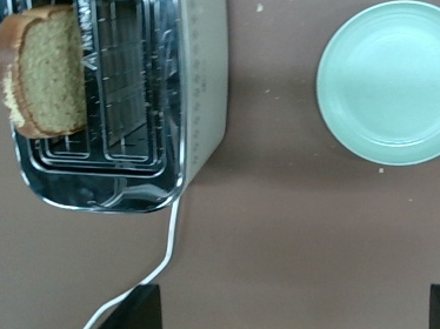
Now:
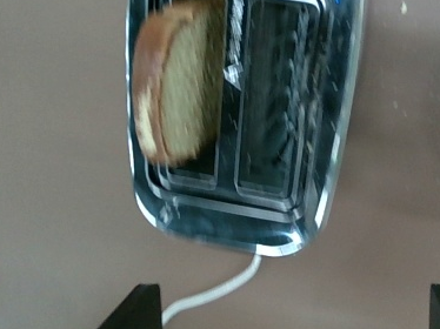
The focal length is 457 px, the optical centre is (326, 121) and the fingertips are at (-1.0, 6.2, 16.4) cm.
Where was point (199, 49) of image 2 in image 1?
[59, 43]
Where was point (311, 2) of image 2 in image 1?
out of view
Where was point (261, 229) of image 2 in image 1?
[133, 190]
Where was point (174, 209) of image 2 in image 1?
[57, 182]
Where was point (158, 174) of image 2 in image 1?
[40, 155]
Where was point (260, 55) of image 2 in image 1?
[118, 47]
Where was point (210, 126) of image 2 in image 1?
[79, 107]
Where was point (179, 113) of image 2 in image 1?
[45, 93]
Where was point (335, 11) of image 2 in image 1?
[161, 0]
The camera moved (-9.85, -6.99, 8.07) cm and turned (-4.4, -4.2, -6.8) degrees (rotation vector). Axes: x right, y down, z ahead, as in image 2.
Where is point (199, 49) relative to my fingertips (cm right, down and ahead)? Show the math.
In image 1: (59, 43)
Lens distortion: small
With the camera's turn undone = (59, 43) rotated by (4.4, 4.2, 6.8) degrees = (110, -19)
Parallax in x = 110 - 199 = -89 px
Pixels from centre = 110 - 326 = -216 px
Depth = (focal length * move right - pixels from centre * move ahead) / parallax = (457 * (-9.85) - (-216) * 8.07) / (-89) = (-4501.45 - (-1743.12)) / (-89) = -2758.33 / (-89) = 31.0 cm
Right of the camera = (x - centre x) * depth / focal length = (199 - 326) * 31.0 / 457 = -8.6 cm
Down from the camera = (y - centre y) * depth / focal length = (49 - 121) * 31.0 / 457 = -4.9 cm
Offset = (right, down, depth) - fingertips = (-8.6, -4.9, 31.0) - (-1.0, 6.2, 16.4) = (-7.6, -11.1, 14.6) cm
Between the fingers? no
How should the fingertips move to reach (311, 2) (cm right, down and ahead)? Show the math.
In image 1: out of view, so can't triangulate
Depth: about 28.3 cm
Right of the camera = (x - centre x) * depth / focal length = (311 - 326) * 28.3 / 457 = -0.9 cm
Down from the camera = (y - centre y) * depth / focal length = (2 - 121) * 28.3 / 457 = -7.4 cm
Offset = (right, down, depth) - fingertips = (-0.9, -7.4, 28.3) - (-1.0, 6.2, 16.4) = (0.1, -13.6, 11.9) cm
Between the fingers? no
